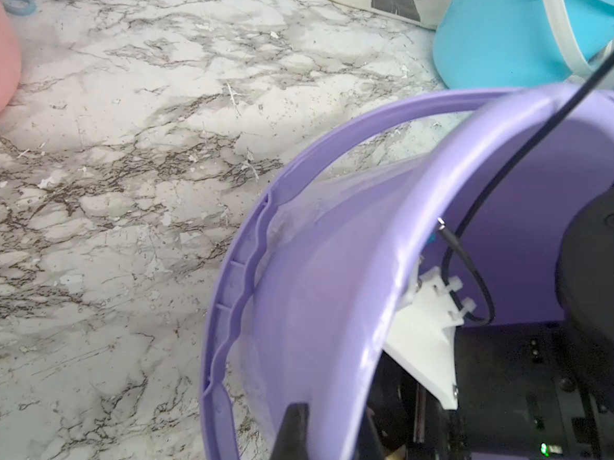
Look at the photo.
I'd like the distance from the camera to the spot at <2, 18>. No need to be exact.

29 centimetres

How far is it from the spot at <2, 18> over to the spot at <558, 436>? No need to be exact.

45 centimetres

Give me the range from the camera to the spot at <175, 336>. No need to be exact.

27 centimetres

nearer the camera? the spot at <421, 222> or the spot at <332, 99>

the spot at <421, 222>

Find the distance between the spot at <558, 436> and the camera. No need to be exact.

14 centimetres

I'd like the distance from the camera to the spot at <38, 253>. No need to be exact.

27 centimetres

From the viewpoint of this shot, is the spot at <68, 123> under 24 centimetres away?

no

